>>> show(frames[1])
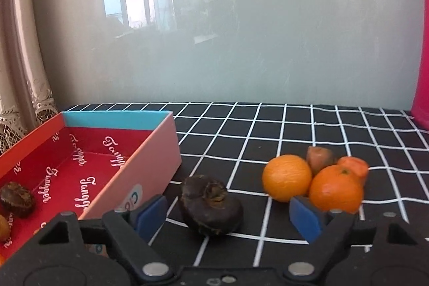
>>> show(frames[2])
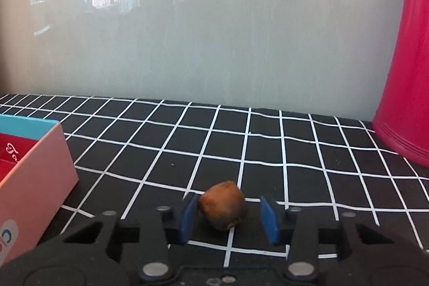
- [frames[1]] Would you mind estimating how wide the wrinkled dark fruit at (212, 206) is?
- About 4.5 cm, judging by the image.
